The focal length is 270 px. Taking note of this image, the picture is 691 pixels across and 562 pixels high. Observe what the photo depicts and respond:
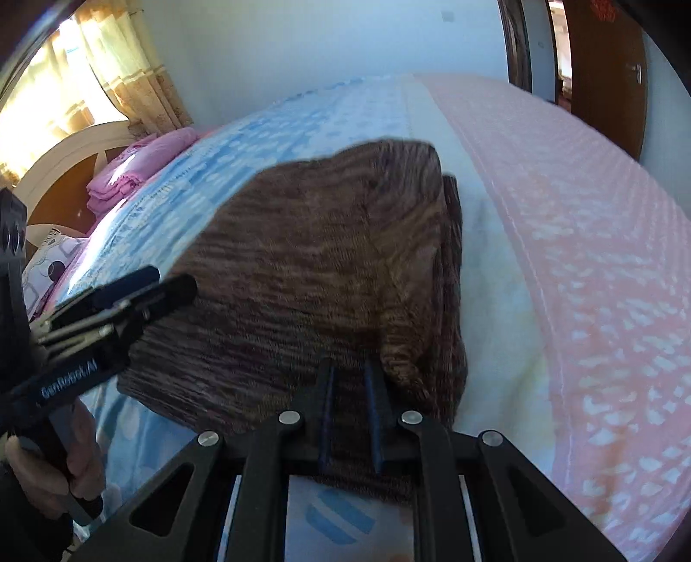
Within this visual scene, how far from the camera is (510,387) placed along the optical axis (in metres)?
0.102

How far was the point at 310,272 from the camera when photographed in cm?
14.5

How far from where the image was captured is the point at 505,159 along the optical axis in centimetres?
22.7

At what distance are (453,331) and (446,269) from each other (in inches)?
1.44

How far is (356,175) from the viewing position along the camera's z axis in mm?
190

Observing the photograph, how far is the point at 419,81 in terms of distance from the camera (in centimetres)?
64.4

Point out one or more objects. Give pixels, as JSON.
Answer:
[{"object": "headboard", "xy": [65, 173]}]

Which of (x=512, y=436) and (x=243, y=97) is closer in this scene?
(x=512, y=436)

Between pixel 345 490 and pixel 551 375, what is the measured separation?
11.0 centimetres

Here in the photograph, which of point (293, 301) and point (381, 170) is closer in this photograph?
point (293, 301)

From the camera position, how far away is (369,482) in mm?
90

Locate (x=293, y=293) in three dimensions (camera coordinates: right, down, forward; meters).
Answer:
(-0.029, -0.002, 0.139)

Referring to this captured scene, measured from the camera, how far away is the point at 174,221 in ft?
1.158

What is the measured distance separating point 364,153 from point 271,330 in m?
0.166

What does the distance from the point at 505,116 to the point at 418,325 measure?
46.5cm

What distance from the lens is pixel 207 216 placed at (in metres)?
0.309

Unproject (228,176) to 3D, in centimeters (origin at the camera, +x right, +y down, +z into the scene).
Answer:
(-20.8, -21.0, 39.2)

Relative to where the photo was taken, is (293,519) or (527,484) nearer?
(527,484)
